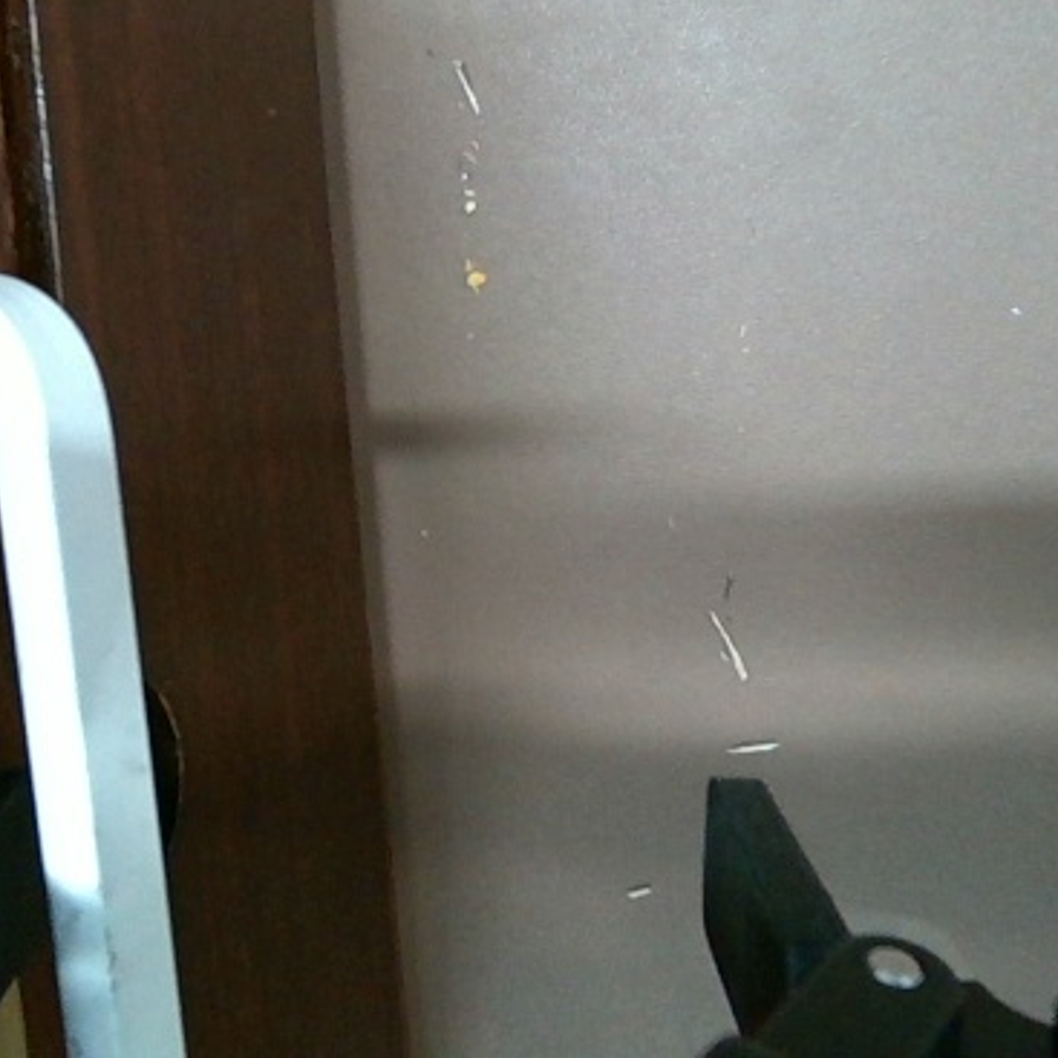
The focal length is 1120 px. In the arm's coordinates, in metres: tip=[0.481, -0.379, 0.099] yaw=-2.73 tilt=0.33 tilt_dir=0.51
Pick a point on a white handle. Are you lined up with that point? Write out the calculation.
White handle: at (21, 350)
Where the gripper would land: (556, 584)
Offset right in the picture ~ -0.019 m
Offset up in the picture ~ 0.071 m
Picture right, in the arm's axes = (cos(yaw), sin(yaw)) = (cos(-2.73), sin(-2.73)) = (-0.916, -0.400)
Picture up, in the arm's axes = (-sin(yaw), cos(yaw)) = (0.400, -0.916)
Move = offset right * picture right + offset up * picture up = -0.019 * (-0.916, -0.400) + 0.071 * (0.400, -0.916) = (0.046, -0.057) m
Goal = tip + move = (0.481, -0.379) + (0.046, -0.057) = (0.527, -0.436) m
Length of the move = sqrt(0.046**2 + (-0.057)**2) = 0.073 m
Lined up (within 0.02 m)? 0.073 >= 0.02, so no
